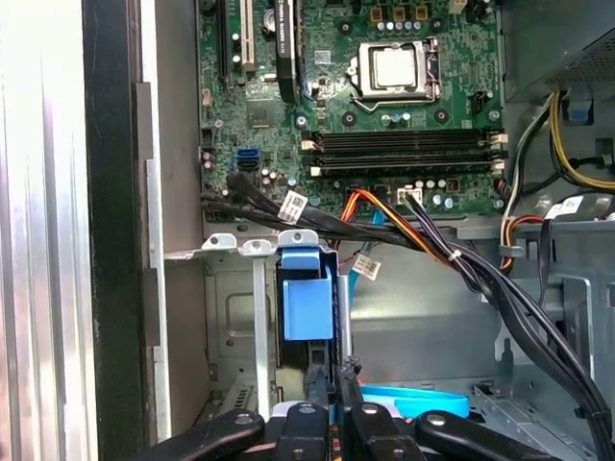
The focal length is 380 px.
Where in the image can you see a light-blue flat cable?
[414, 400]

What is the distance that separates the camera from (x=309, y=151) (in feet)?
0.97

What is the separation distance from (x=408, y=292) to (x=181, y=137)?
0.22 m

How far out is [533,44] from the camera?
0.910 ft

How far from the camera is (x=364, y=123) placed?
12.05 inches

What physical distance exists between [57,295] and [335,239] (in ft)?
0.81

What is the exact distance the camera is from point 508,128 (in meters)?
0.32

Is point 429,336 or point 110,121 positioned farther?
point 429,336

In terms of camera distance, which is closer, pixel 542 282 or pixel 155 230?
pixel 155 230

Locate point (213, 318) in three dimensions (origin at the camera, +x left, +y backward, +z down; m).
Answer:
(0.078, -0.316, 0.070)

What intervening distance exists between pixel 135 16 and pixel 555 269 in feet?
0.91

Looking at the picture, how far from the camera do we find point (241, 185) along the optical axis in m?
0.25

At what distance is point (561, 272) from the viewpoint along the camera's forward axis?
0.24 m

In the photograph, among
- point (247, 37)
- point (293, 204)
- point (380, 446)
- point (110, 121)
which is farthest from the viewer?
point (247, 37)

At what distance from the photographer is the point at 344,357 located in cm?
17.6

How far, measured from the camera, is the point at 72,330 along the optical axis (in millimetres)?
322

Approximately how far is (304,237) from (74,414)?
11.72 inches

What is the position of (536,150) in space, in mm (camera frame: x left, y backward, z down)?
(-191, -314, -70)
